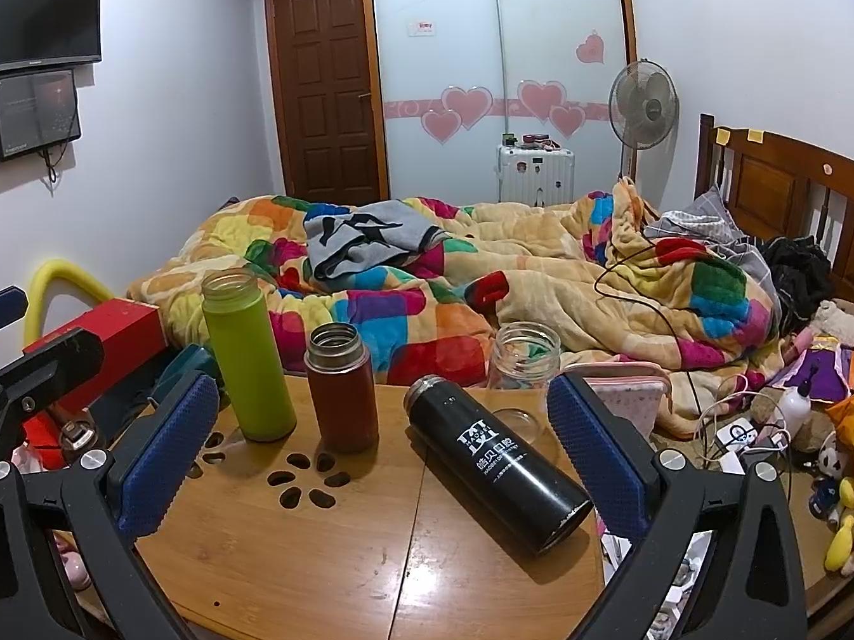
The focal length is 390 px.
Do you know how wide the brown flask at (340, 390) is?
2.3 in.
Which one's nearer, the red box at (122, 333) or the round wooden table at (324, 574)?
The round wooden table.
Compare the black flask at (499, 469) with the green flask at (249, 359): which one is closer to the camera?
The black flask.
Report the depth value at the brown flask at (340, 390).
13.1 in.
